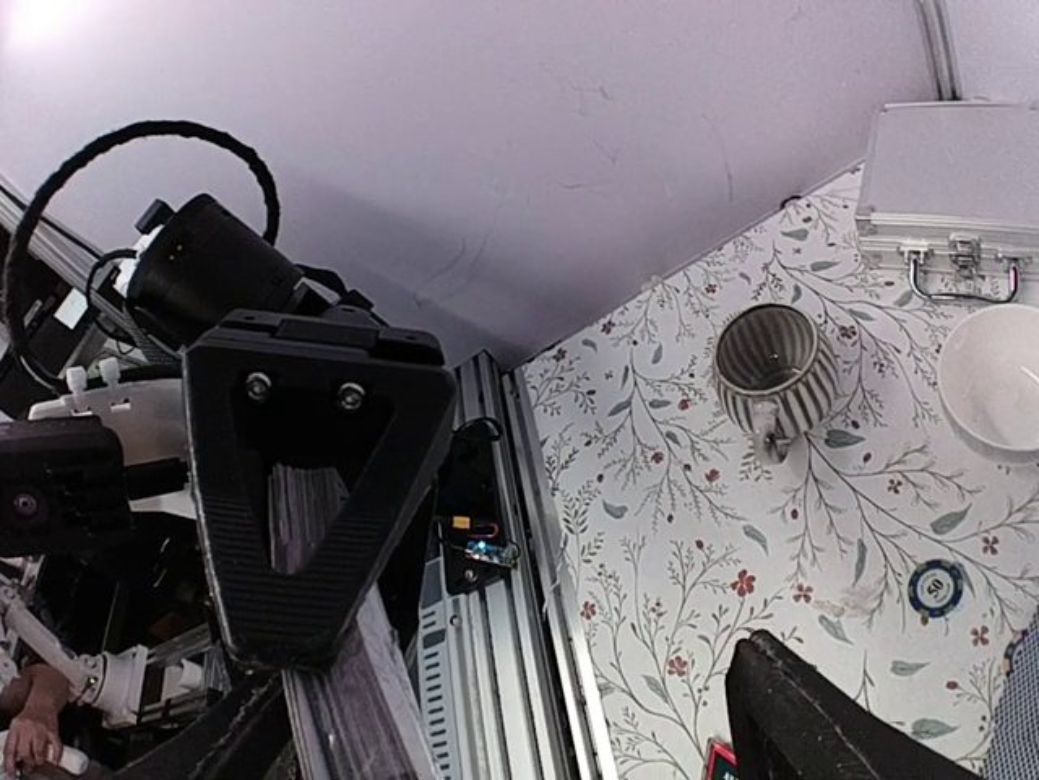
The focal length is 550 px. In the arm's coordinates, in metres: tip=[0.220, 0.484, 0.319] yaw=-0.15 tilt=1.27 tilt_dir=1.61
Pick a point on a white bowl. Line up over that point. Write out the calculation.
White bowl: at (991, 353)
Where the gripper would land: (780, 745)
Error right in the picture ~ 0.237 m
Error up in the picture ~ 0.194 m
Picture right, in the arm's axes = (cos(yaw), sin(yaw)) = (cos(-0.15), sin(-0.15)) = (0.989, -0.149)
Picture up, in the arm's axes = (-sin(yaw), cos(yaw)) = (0.149, 0.989)
Move = error right * picture right + error up * picture up = 0.237 * (0.989, -0.149) + 0.194 * (0.149, 0.989) = (0.263, 0.157) m
Target = tip + move = (0.220, 0.484) + (0.263, 0.157) = (0.483, 0.641) m
Distance to move = sqrt(0.263**2 + 0.157**2) = 0.306 m
Lined up before moving (within 0.02 m)? 0.306 >= 0.02, so no
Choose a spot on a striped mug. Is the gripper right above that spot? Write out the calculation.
Striped mug: at (773, 358)
Where the gripper would land: (780, 745)
Error right in the picture ~ 0.078 m
Error up in the picture ~ 0.277 m
Picture right, in the arm's axes = (cos(yaw), sin(yaw)) = (cos(-0.15), sin(-0.15)) = (0.989, -0.149)
Picture up, in the arm's axes = (-sin(yaw), cos(yaw)) = (0.149, 0.989)
Move = error right * picture right + error up * picture up = 0.078 * (0.989, -0.149) + 0.277 * (0.149, 0.989) = (0.118, 0.262) m
Target = tip + move = (0.220, 0.484) + (0.118, 0.262) = (0.338, 0.746) m
Distance to move = sqrt(0.118**2 + 0.262**2) = 0.287 m
Lined up (within 0.02 m)? 0.287 >= 0.02, so no
